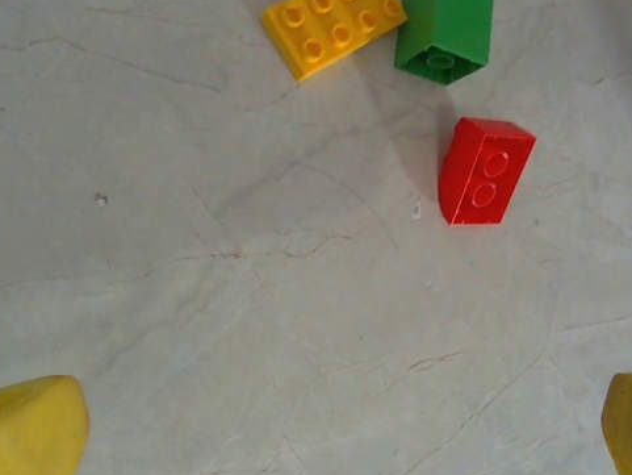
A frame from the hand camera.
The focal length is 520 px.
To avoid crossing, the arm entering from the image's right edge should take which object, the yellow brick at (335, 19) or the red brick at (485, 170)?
the red brick
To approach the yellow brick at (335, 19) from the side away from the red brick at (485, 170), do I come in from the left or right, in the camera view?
left
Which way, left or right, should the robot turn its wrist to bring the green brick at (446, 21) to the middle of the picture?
right
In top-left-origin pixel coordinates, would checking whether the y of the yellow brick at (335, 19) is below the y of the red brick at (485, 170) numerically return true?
yes
